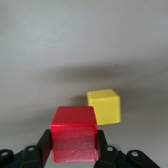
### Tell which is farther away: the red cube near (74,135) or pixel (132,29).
Pixel (132,29).

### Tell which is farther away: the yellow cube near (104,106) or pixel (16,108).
Pixel (16,108).

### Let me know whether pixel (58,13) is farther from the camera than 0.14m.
Yes.

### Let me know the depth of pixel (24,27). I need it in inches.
9.0in.

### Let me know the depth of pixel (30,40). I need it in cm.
23.5cm.

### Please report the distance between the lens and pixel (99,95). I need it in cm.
23.3cm.

